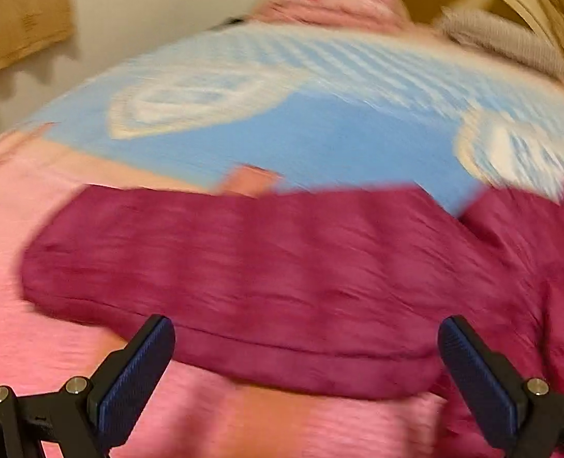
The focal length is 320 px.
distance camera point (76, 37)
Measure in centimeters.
Roughly 110.0 centimeters from the viewpoint.
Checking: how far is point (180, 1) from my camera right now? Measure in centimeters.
The camera is 155.9 centimeters from point (180, 1).
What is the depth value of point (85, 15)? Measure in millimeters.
1069 millimeters, roughly.
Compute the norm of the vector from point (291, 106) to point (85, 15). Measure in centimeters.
Close to 147.4 centimeters.
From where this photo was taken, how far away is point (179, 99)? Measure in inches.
The depth is 18.4 inches.
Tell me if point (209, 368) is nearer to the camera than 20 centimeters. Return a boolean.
True
